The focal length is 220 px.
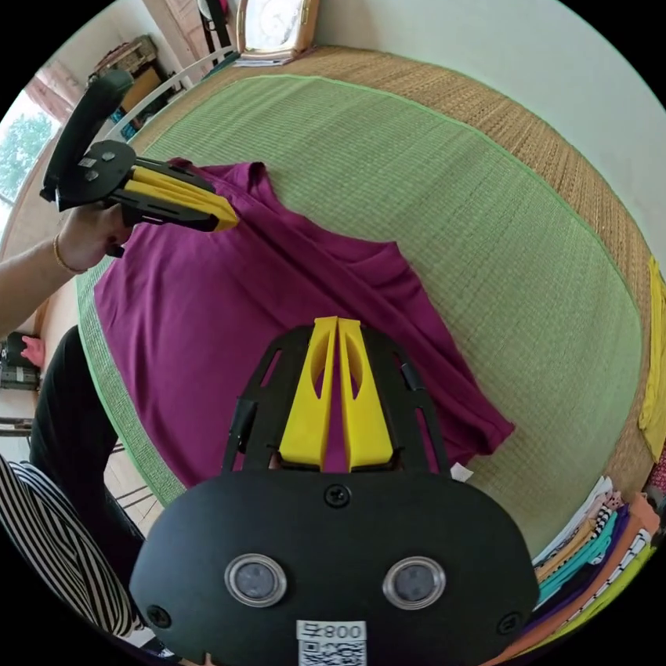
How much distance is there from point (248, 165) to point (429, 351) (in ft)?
0.923

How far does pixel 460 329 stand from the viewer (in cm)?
16.4

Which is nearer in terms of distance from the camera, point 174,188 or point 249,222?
point 174,188

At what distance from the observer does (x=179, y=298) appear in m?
0.198

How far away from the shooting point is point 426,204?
0.595 feet

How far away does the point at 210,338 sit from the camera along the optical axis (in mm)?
187

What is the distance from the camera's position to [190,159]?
24.3 cm

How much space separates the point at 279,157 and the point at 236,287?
6.93 inches

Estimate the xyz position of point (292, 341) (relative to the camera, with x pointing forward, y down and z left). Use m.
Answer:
(0.100, 0.004, 0.019)

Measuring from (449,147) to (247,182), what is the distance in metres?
0.246

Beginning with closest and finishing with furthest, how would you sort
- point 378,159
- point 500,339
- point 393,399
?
1. point 393,399
2. point 500,339
3. point 378,159

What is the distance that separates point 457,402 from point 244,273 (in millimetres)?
213

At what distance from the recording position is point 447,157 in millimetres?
184

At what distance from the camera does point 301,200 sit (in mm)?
200

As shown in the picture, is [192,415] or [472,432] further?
[192,415]

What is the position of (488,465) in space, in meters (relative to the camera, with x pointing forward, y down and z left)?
(0.143, 0.117, -0.136)

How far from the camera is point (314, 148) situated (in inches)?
8.21

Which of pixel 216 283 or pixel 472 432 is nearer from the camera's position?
pixel 472 432

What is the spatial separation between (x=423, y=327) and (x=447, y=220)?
111 millimetres

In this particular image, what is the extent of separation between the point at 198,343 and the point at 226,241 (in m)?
0.104

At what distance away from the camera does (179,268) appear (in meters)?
0.202

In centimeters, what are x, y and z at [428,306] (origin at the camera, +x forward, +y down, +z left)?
(16.6, -2.1, -7.7)

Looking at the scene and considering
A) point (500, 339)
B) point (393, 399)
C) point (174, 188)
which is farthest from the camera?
point (500, 339)
